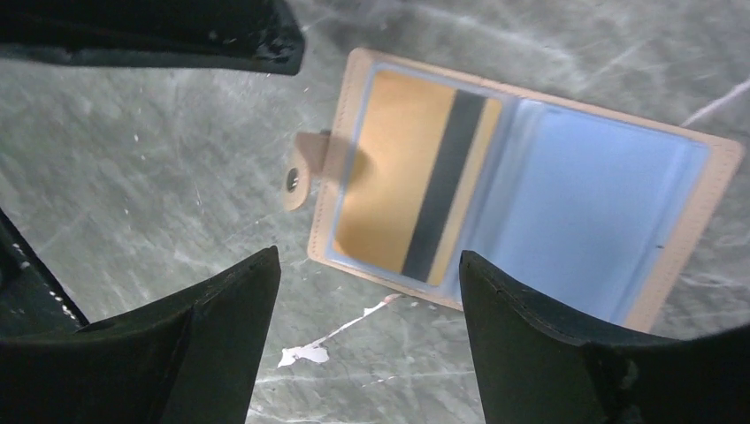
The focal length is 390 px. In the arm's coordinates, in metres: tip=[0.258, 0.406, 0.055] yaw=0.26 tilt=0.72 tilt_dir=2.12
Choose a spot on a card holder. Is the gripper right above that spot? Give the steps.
Card holder: at (462, 162)
Where the gripper would land: (391, 233)
Error right in the picture ~ 0.033 m
Error up in the picture ~ 0.035 m
Picture right, in the arm's axes = (cos(yaw), sin(yaw)) = (cos(0.26), sin(0.26)) = (0.966, 0.257)
Picture up, in the arm's axes = (-sin(yaw), cos(yaw)) = (-0.257, 0.966)
Move = error right * picture right + error up * picture up = 0.033 * (0.966, 0.257) + 0.035 * (-0.257, 0.966) = (0.023, 0.042) m
Goal = tip + move = (0.258, 0.406) + (0.023, 0.042) = (0.281, 0.448) m
Length of the move = sqrt(0.023**2 + 0.042**2) = 0.048 m
Lined up (within 0.02 m)? 0.048 >= 0.02, so no
